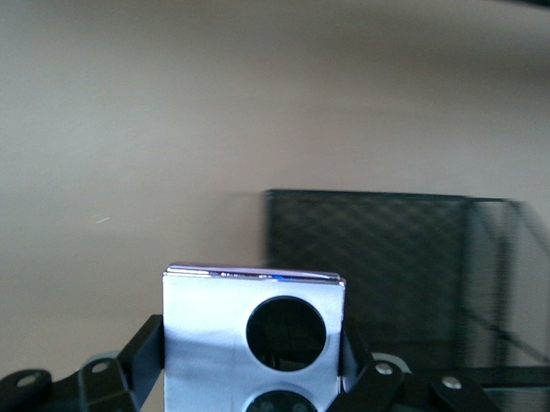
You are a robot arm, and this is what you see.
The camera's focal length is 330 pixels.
What distance separates the basket at (369, 257) from the camera? Answer in centimetres.

38.2

What distance separates the lavender phone at (206, 343) from the camera? Answer in centimetres.

14.4

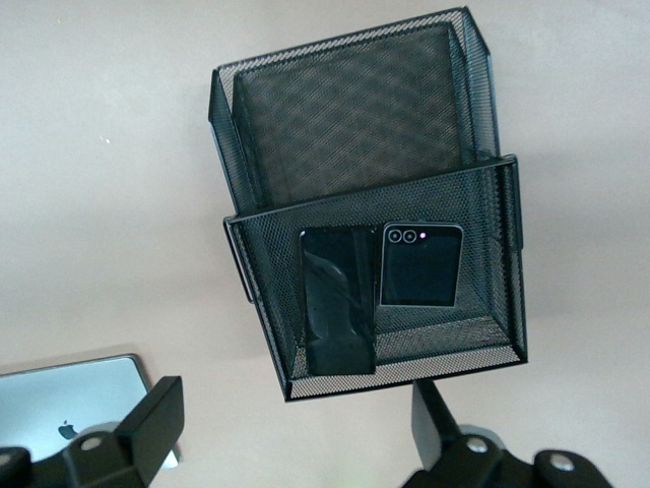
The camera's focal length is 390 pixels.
What distance separates the point at (304, 379) from the camera? Answer in centimetres.

42.4

What distance separates the basket at (356, 112) from the camera? Answer in centimetres.

45.3

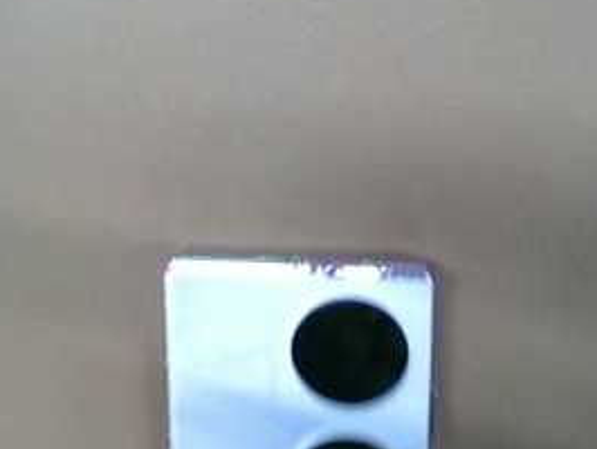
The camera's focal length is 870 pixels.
What distance separates the point at (218, 252) from the camera? Answer in centimetres.

25.3

What distance separates the lavender phone at (299, 407) from the camera? Answer in centimetres.

24.5

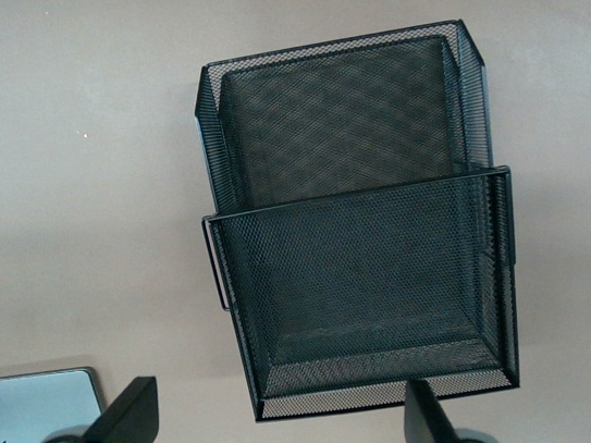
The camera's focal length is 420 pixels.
What distance separates the point at (151, 61) from the camera? Answer in centimetres.

47.9

What distance separates the basket at (359, 246) from the camera? Answer in centimetres.

49.5

